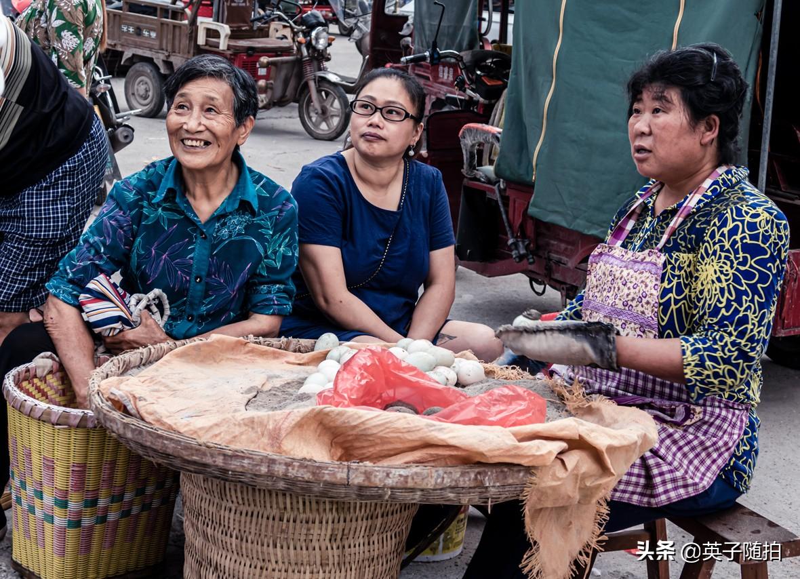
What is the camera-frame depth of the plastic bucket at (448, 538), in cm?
288.9
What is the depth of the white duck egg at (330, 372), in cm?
231.8
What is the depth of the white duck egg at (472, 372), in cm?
240.4
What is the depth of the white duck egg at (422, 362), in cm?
238.1
